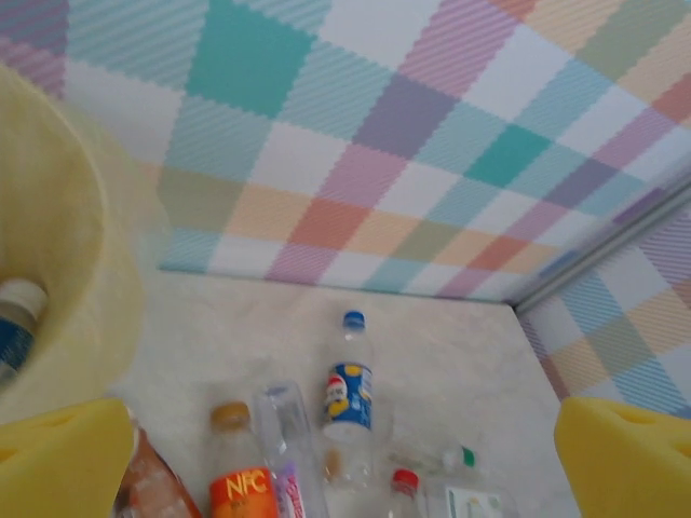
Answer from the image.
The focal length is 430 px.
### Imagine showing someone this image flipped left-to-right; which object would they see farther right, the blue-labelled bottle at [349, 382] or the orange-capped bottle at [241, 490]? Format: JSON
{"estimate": "the orange-capped bottle"}

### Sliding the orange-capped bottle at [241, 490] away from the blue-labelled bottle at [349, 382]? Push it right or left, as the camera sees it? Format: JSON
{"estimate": "left"}

